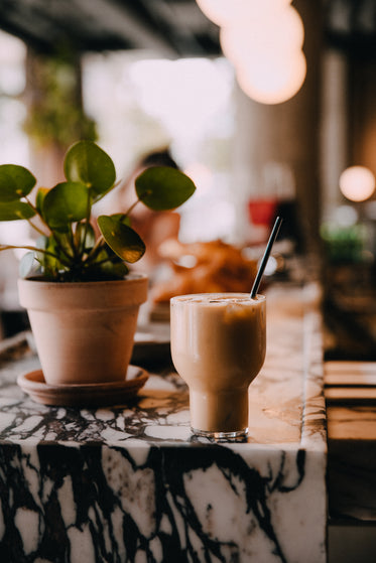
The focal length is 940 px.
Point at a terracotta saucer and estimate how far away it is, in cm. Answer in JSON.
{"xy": [84, 390], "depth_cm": 93.9}
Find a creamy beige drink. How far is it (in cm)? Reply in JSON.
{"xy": [219, 357], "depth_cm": 82.7}
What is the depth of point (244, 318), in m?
0.829
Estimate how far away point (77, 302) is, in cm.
92.3
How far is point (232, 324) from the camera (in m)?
0.824
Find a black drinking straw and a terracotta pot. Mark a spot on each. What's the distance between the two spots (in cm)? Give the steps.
Black drinking straw: pixel (265, 257), depth ≈ 86.4 cm
Terracotta pot: pixel (84, 326), depth ≈ 93.8 cm
Gap across the image ≈ 18.7 cm
Depth gap = 93.8 - 86.4 = 7.4 cm
Straight-line distance = sqrt(gap across the image^2 + depth gap^2) = sqrt(18.7^2 + 7.4^2) = 20.1 cm
